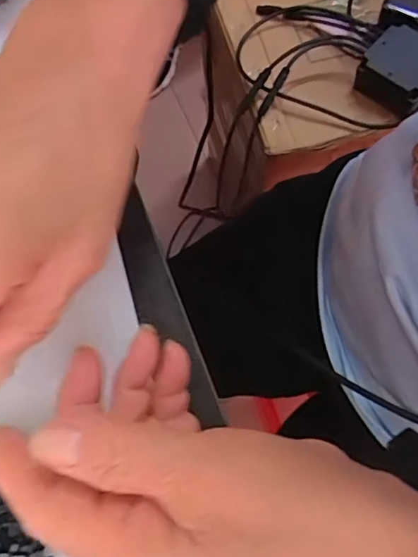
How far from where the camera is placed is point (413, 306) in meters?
0.326

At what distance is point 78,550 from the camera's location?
7.22 inches

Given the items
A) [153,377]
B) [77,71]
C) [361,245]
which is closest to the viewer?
[77,71]

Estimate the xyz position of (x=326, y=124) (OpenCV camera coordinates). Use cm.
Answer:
(13.6, -17.7, 60.7)

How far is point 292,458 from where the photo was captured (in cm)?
18.4

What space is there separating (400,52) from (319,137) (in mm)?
128

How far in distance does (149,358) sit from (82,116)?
0.340 ft

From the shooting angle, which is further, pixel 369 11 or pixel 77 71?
pixel 369 11

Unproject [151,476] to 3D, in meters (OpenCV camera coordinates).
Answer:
(-0.018, 0.063, 0.175)

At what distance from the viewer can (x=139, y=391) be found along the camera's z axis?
231mm

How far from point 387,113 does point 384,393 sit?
0.376 metres

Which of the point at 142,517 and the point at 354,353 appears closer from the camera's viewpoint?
the point at 142,517

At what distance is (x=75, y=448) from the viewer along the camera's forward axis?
186 millimetres

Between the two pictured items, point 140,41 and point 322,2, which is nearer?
point 140,41

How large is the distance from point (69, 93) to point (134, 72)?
0.027 m

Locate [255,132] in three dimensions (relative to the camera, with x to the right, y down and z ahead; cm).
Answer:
(5.4, -17.0, 61.7)

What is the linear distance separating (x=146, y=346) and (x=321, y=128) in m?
0.456

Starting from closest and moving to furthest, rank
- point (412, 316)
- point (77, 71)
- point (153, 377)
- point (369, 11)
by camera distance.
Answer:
point (77, 71) < point (153, 377) < point (412, 316) < point (369, 11)

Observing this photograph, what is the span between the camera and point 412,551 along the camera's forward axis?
6.99 inches

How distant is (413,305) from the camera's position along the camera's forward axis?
326 mm

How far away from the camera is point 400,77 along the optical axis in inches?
22.72

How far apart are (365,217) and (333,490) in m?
0.236

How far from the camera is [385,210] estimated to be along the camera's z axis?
359mm
